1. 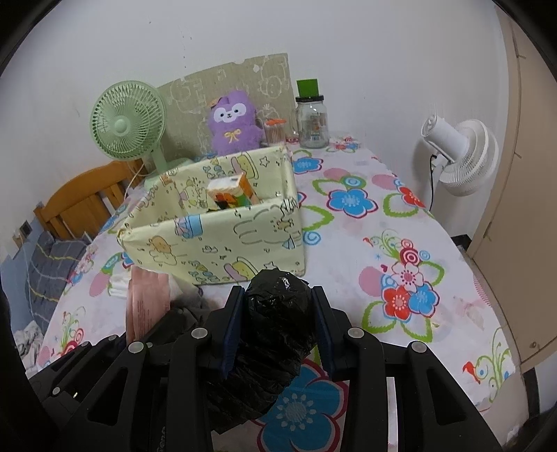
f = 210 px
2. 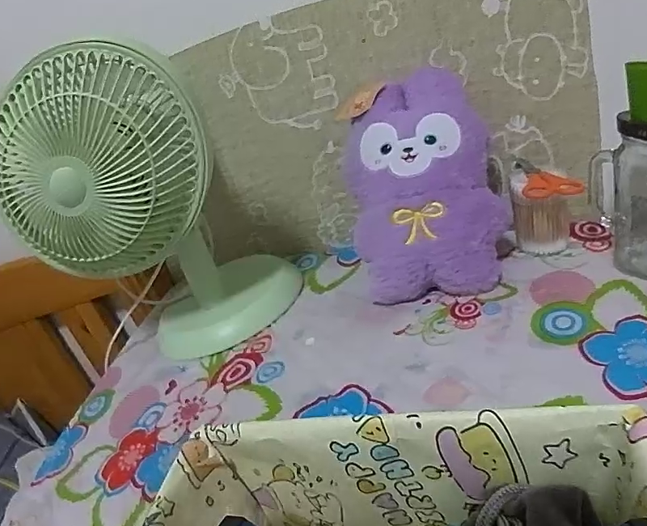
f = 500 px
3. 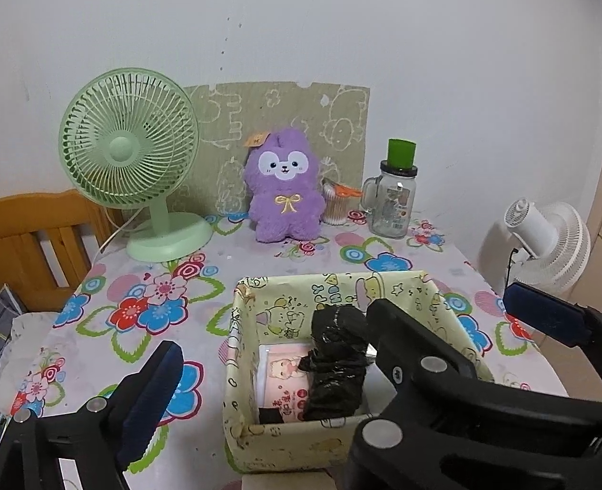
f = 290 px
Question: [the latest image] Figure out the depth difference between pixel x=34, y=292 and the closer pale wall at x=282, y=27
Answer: 0.149 m.

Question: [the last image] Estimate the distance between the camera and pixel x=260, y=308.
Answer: 0.280 m.

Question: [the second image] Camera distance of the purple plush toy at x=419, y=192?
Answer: 0.413 m.

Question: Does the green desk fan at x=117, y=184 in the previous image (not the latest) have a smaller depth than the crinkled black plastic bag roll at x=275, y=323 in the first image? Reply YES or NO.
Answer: NO.

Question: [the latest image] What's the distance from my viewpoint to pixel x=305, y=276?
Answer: 0.275 m.

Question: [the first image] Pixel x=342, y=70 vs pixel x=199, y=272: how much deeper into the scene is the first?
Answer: 0.257 m.

